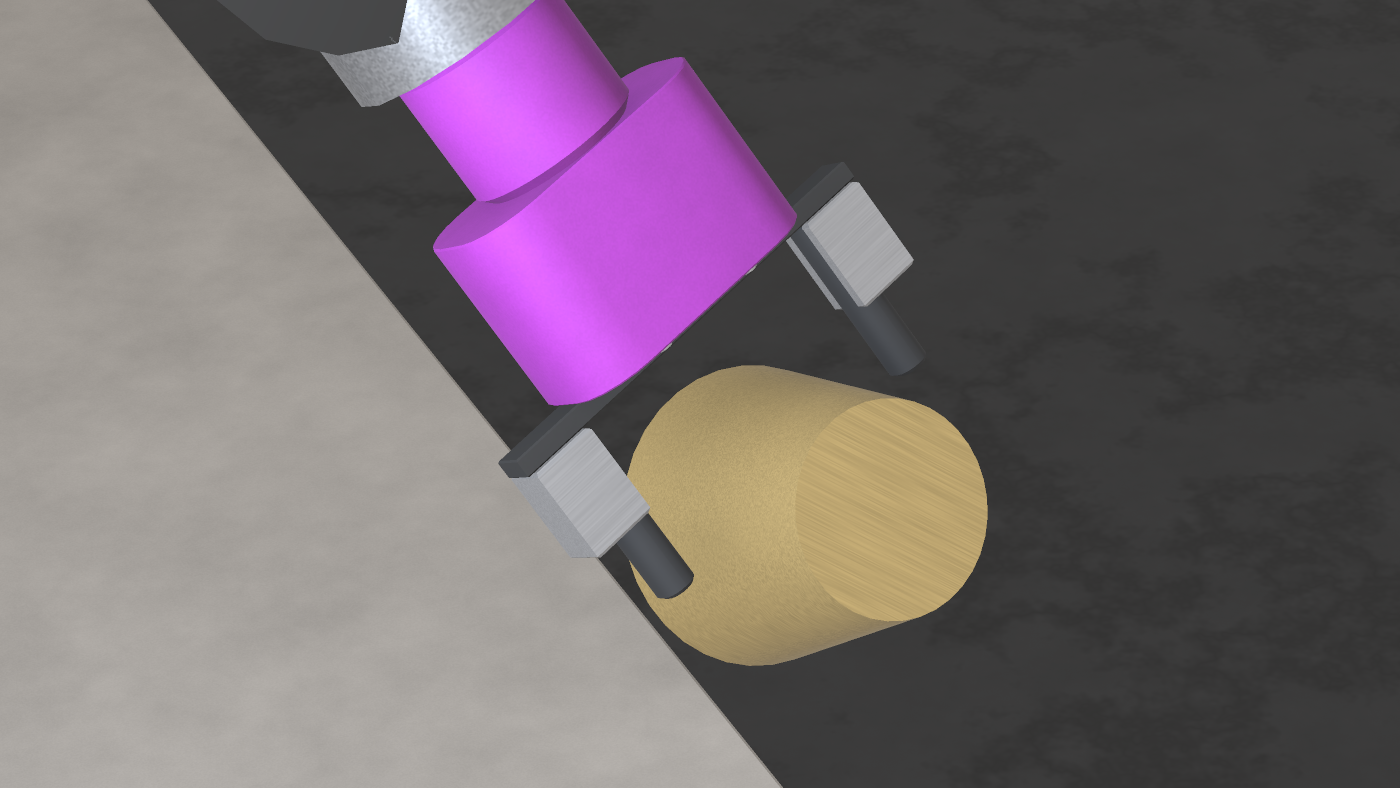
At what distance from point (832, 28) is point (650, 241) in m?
2.64

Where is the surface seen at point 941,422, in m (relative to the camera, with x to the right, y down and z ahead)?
(0.066, 0.008, 1.122)

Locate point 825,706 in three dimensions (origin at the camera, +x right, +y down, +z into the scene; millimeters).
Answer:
(88, 219, 2871)

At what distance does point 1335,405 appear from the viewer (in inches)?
124.34

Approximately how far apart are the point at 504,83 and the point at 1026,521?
199.6cm

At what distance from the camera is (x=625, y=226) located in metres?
1.09

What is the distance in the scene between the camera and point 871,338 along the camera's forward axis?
1155mm

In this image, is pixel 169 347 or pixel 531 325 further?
pixel 169 347

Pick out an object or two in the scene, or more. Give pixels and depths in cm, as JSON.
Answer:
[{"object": "cup", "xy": [805, 511], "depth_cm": 110.1}]

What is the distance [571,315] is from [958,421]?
2091 millimetres

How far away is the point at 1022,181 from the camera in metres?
3.47

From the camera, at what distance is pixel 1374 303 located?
3.28 m

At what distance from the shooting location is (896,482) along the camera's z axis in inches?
43.87

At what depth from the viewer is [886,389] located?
10.532 ft

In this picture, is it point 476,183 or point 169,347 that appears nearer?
point 476,183

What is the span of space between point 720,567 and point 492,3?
17.3cm

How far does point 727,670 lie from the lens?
2.91 metres

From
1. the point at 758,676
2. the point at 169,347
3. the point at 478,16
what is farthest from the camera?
the point at 758,676
